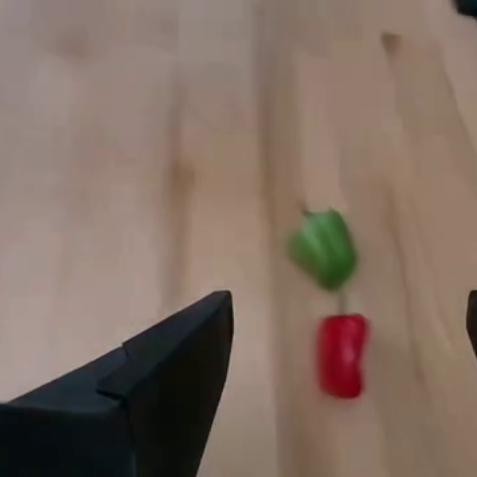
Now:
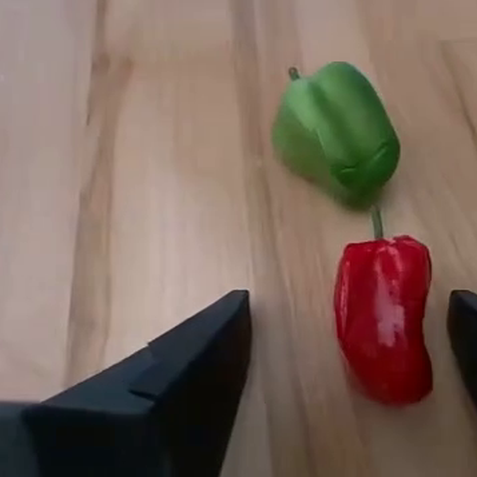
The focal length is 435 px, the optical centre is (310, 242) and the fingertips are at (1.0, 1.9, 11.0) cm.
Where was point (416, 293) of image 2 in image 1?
[359, 343]
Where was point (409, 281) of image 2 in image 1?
[357, 337]
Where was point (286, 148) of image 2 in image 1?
[295, 253]
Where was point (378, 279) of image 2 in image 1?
[340, 334]
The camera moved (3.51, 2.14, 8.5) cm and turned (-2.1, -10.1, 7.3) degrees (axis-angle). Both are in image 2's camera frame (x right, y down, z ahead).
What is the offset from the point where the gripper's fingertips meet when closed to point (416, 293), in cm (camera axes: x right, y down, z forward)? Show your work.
In image 1: (359, 343)
Lens distortion: small
Without the rotation = (359, 343) rotated by (2.1, 10.1, -7.3) degrees = (450, 318)
Shift in x = 450 - 416 = 34 px
Pixels from centre = 450 - 310 = 140 px
Depth = (focal length · move right - pixels from centre · move ahead) / shift = (435 · 3.51 - 140 · 8.5) / 34 = (1526.85 - 1190) / 34 = 336.85 / 34 = 9.9 cm
Right of the camera = (x - centre x) · depth / focal length = (416 - 310) · 9.9 / 435 = 2.4 cm
Down from the camera = (y - centre y) · depth / focal length = (293 - 242) · 9.9 / 435 = 1.2 cm
Offset = (right, down, depth) - fingertips = (2.4, 1.2, 9.9) - (1.0, 1.9, 11.0) = (1.4, -0.7, -1.1) cm
Between the fingers? maybe
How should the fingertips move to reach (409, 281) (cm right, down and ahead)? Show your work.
In image 1: (357, 337)
Lens distortion: small
Without the rotation = (357, 337) rotated by (2.1, 10.1, -7.3) degrees = (447, 312)
Shift in x = 447 - 409 = 38 px
Pixels from centre = 447 - 310 = 137 px
Depth = (focal length · move right - pixels from centre · move ahead) / shift = (435 · 3.51 - 137 · 8.5) / 38 = (1526.85 - 1164.5) / 38 = 362.35 / 38 = 9.5 cm
Right of the camera = (x - centre x) · depth / focal length = (409 - 310) · 9.5 / 435 = 2.2 cm
Down from the camera = (y - centre y) · depth / focal length = (281 - 242) · 9.5 / 435 = 0.9 cm
Offset = (right, down, depth) - fingertips = (2.2, 0.9, 9.5) - (1.0, 1.9, 11.0) = (1.2, -1.0, -1.5) cm
Between the fingers? maybe
